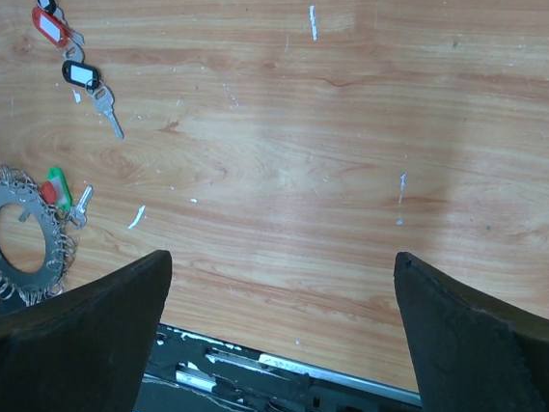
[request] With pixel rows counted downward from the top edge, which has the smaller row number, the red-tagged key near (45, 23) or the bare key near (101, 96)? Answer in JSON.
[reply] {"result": "the red-tagged key"}
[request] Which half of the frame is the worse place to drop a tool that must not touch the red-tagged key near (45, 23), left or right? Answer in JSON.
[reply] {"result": "left"}
